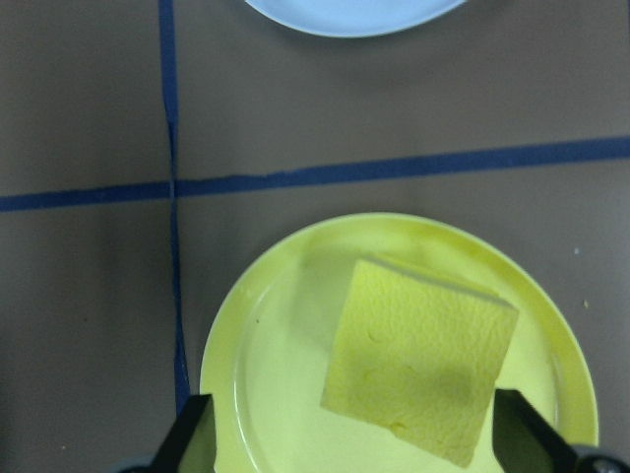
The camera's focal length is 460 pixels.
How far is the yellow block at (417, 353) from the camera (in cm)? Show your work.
True size ≈ 6.1 cm
Edges: (392, 432), (439, 285)
Size in pixels = √((439 - 392)² + (432 - 285)²) = 154 px
Distance from the camera = focal length × true size / size in pixels = 460 × 6.1 / 154 = 18.2 cm
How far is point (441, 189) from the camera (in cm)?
23.3
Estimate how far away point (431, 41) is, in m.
0.234
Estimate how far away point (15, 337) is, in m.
0.305
